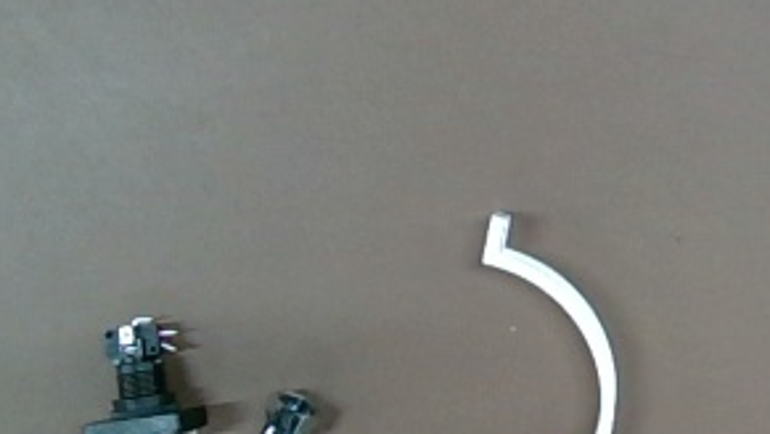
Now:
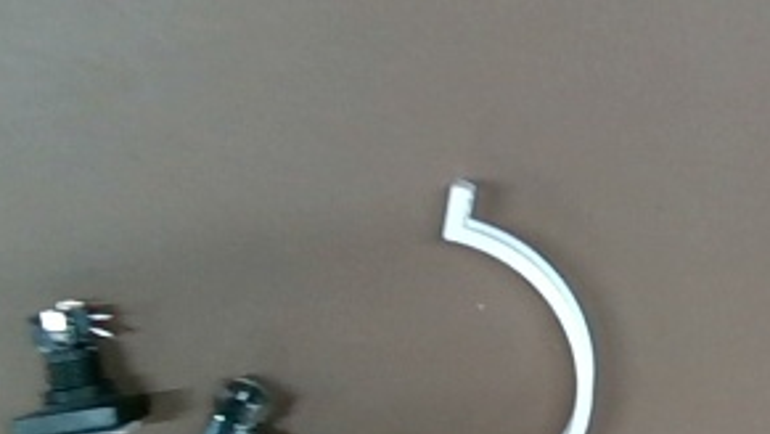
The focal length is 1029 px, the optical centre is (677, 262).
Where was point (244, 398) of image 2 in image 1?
[294, 409]
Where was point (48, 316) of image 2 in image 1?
[122, 331]
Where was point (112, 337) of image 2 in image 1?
[176, 352]
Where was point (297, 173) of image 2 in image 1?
[351, 203]
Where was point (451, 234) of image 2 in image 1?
[489, 260]
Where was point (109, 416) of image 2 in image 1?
[173, 423]
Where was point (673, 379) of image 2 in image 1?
[689, 398]
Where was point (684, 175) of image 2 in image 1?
[700, 209]
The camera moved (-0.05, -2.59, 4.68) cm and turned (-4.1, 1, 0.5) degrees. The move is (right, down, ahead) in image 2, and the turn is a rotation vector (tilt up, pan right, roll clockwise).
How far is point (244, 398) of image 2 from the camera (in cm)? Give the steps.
Same point in image 1: (294, 409)
Lens distortion: small
With the camera's turn undone = (294, 409) rotated by (4.1, -1, -0.5) degrees = (277, 339)
Shift in y = 339 - 398 = -59 px
Pixels from centre = 339 - 262 = 77 px
Depth = (focal length * move down - pixels from centre * move ahead) / shift = (1029 * (-2.59) - 77 * 4.68) / (-59) = (-2665.11 - 360.36) / (-59) = -3025.47 / (-59) = 51.3 cm
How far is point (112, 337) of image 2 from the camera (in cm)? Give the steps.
Same point in image 1: (176, 352)
Lens distortion: small
With the camera's turn undone = (176, 352) rotated by (4.1, -1, -0.5) degrees = (156, 283)
Shift in y = 283 - 337 = -54 px
Pixels from centre = 283 - 262 = 21 px
Depth = (focal length * move down - pixels from centre * move ahead) / shift = (1029 * (-2.59) - 21 * 4.68) / (-54) = (-2665.11 - 98.28) / (-54) = -2763.39 / (-54) = 51.2 cm
